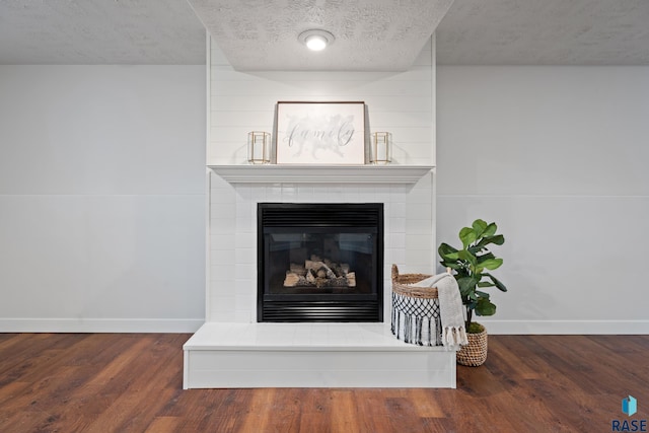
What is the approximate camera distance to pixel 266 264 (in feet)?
9.34

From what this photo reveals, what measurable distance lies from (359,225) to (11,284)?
125 inches

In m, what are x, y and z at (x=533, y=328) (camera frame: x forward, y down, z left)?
(3.35, 0.99, -1.86)

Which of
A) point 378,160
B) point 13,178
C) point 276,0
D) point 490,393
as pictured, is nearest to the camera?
point 276,0

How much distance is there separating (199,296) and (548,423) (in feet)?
9.01

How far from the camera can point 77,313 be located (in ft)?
11.1

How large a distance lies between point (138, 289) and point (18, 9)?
7.37 feet

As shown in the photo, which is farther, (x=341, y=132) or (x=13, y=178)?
(x=13, y=178)

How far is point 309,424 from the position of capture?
1.93 m

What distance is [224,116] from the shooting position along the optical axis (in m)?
2.77

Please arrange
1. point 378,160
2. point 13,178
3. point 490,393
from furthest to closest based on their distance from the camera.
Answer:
1. point 13,178
2. point 378,160
3. point 490,393

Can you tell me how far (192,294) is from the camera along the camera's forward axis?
3.42 m

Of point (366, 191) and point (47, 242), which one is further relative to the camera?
point (47, 242)

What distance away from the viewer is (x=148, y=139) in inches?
134

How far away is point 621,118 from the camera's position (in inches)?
134

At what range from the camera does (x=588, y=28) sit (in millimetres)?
2697

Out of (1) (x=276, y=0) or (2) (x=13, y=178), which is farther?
(2) (x=13, y=178)

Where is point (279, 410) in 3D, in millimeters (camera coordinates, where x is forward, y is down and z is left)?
(2062, 1058, 247)

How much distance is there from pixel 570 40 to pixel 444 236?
1795 mm

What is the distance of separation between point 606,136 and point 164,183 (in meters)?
4.01

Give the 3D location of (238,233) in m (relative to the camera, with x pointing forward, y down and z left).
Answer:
(2.81, 0.13, 0.64)

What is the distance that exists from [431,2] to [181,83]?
2.37 metres

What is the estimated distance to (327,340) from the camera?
2416mm
